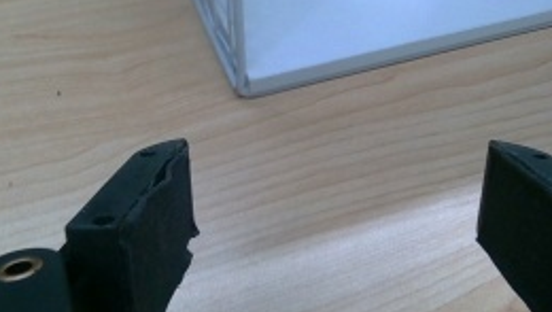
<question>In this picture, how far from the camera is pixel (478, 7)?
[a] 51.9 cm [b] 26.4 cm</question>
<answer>b</answer>
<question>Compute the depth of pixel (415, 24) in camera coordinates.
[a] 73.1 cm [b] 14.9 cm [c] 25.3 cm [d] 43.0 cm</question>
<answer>c</answer>
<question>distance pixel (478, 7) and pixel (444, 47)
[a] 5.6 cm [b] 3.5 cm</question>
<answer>b</answer>
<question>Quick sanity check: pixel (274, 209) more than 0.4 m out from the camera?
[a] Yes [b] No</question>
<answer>b</answer>
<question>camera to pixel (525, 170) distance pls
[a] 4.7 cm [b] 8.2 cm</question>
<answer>b</answer>
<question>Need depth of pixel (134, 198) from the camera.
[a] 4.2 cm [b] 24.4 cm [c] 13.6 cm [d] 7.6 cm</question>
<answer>d</answer>
